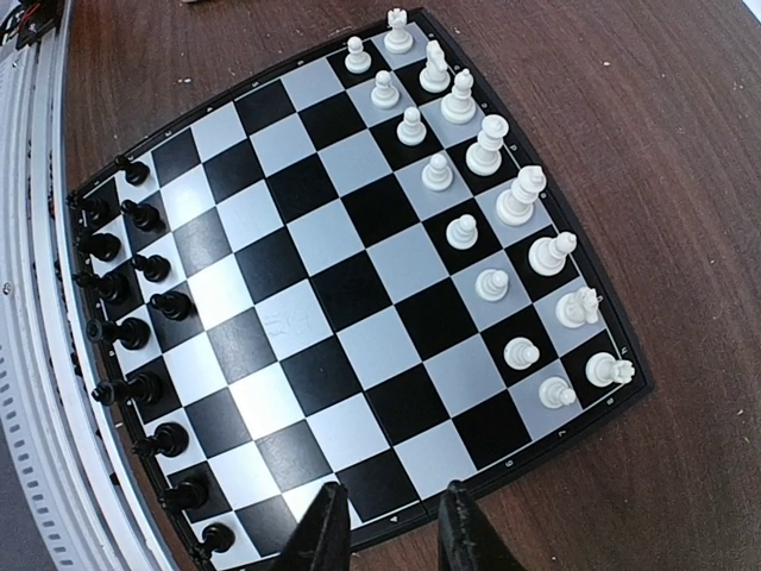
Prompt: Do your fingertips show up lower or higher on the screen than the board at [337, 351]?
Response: In the picture, the fingertips appear lower than the board at [337, 351].

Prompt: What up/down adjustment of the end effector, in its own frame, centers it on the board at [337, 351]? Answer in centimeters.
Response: For the arm to point straight at the board at [337, 351], its up/down shift in the gripper's own frame is 2.3 cm down.

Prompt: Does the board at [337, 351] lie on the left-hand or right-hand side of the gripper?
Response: To center on the board at [337, 351], the arm must translate left.

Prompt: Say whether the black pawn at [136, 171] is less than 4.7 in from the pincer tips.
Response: No

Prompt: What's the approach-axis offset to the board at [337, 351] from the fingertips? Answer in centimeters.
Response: Along where the gripper points, the separation between its tips and the board at [337, 351] is 10.4 cm.

